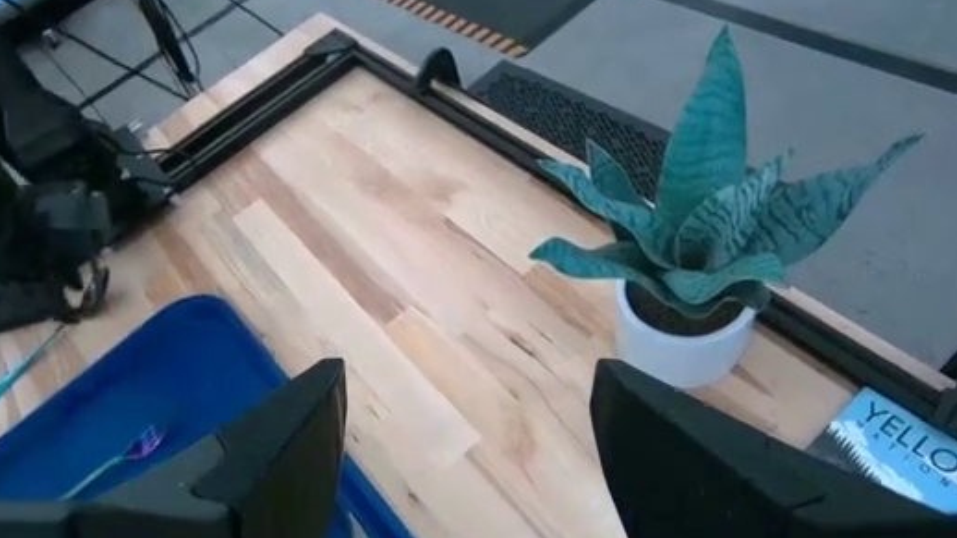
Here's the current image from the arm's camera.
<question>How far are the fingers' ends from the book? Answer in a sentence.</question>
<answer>The distance from the fingertips to the book is 444 millimetres.</answer>
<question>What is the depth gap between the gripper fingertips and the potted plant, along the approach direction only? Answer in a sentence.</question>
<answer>The forward distance from the fingertips along the approach axis to the potted plant is 256 millimetres.</answer>
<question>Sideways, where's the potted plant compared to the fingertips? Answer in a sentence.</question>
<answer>With respect to the gripper tips, the lateral displacement of the potted plant is 181 millimetres right.</answer>
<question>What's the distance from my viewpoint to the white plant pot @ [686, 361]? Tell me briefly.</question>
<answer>The depth of the white plant pot is 441 millimetres.</answer>
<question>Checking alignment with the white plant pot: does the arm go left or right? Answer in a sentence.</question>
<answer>From the hand's current position, the white plant pot is to the right.</answer>
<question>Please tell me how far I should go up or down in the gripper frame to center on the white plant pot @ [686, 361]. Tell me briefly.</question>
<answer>Move 149 millimetres down.</answer>
